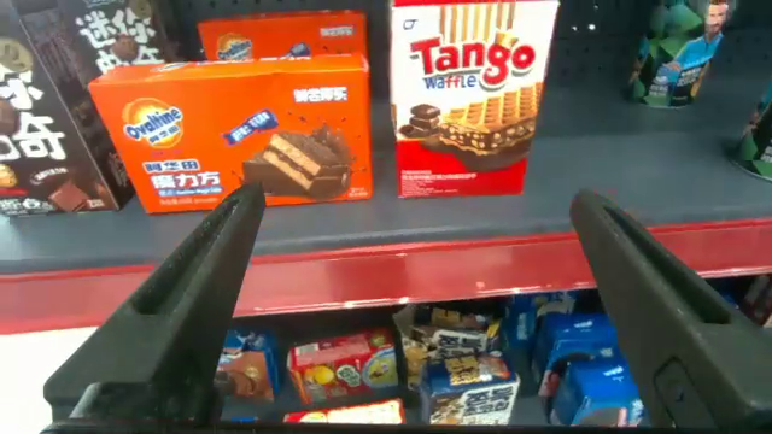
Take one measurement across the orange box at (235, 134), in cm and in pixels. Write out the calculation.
Physical size ≈ 17.4 cm
Opposite edges: (114, 141), (369, 127)
Apparent size = sqrt((369 - 114)^2 + (141 - 127)^2) = 255 px
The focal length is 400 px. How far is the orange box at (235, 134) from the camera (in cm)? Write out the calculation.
Distance = focal length * physical size / apparent size = 400 * 17.4 / 255 = 27.3 cm
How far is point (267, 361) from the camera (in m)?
0.59
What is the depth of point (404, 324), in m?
0.56
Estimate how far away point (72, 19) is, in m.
0.39
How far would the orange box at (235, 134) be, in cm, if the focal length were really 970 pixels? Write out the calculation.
Distance = focal length * physical size / apparent size = 970 * 17.4 / 255 = 66.2 cm
